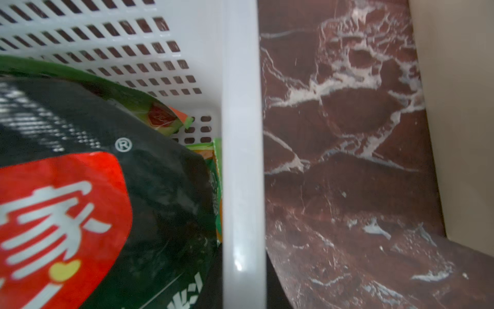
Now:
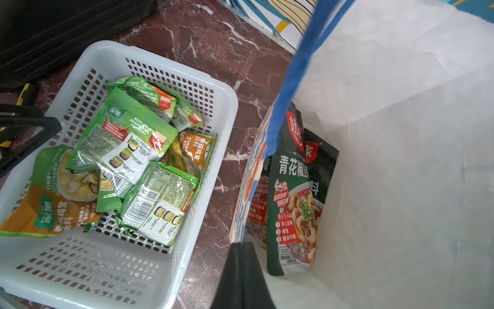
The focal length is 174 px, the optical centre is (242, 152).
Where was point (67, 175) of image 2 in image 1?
out of view
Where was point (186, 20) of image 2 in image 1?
out of view
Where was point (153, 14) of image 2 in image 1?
out of view
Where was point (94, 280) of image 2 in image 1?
out of view
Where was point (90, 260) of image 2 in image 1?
out of view
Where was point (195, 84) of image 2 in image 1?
out of view
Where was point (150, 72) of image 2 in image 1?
out of view
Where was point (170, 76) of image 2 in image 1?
out of view
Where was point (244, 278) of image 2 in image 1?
on the gripper
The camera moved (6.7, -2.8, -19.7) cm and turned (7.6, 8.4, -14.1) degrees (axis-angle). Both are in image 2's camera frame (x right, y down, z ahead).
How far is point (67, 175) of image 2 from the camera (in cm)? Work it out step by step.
Match in image 1: out of view, so can't triangulate
Depth ≈ 28.1 cm
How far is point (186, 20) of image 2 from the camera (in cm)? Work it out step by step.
Match in image 1: out of view, so can't triangulate
Depth ≈ 43.9 cm
